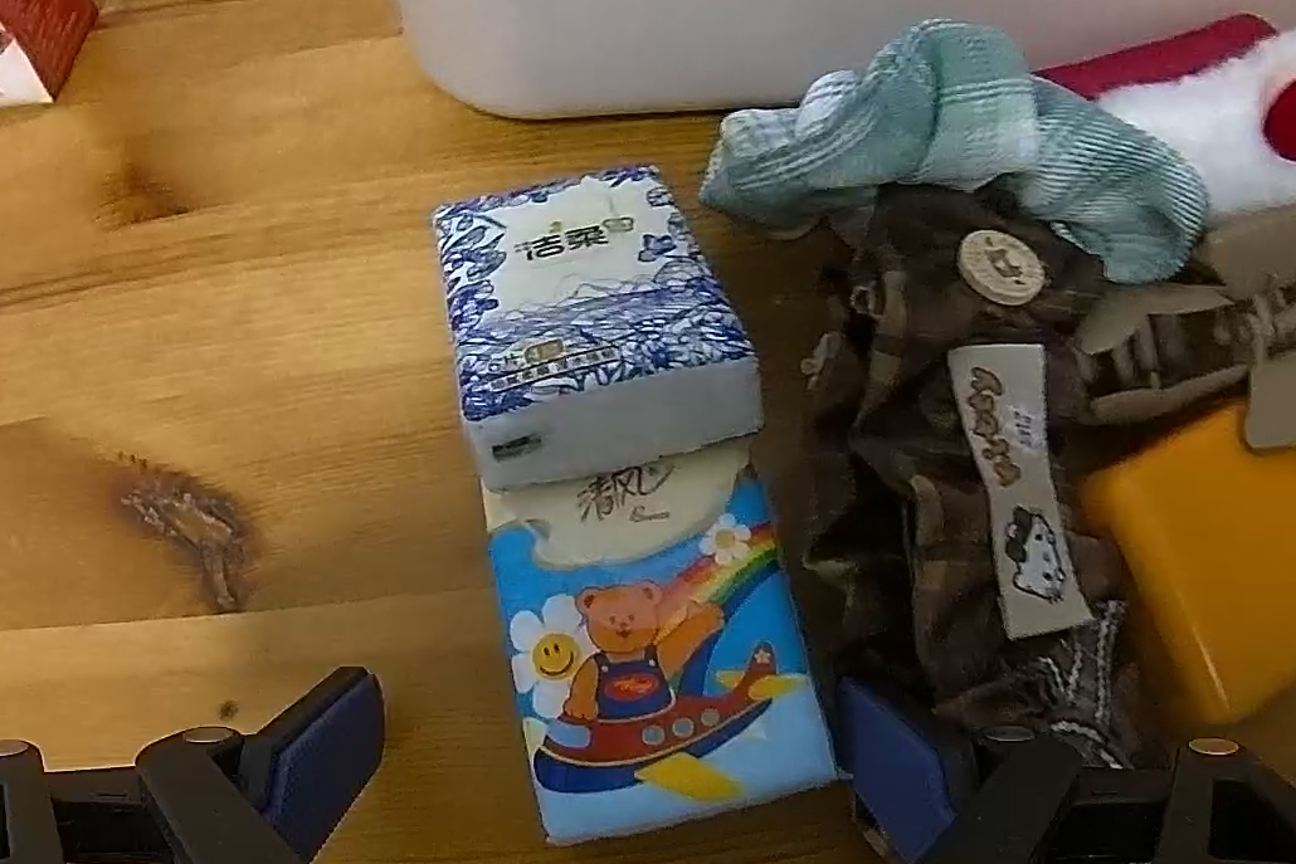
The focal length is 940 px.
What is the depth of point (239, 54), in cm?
20.1
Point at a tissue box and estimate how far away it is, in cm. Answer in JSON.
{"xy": [603, 350], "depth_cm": 13.1}
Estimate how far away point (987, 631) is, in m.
0.125
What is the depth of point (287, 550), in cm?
16.4
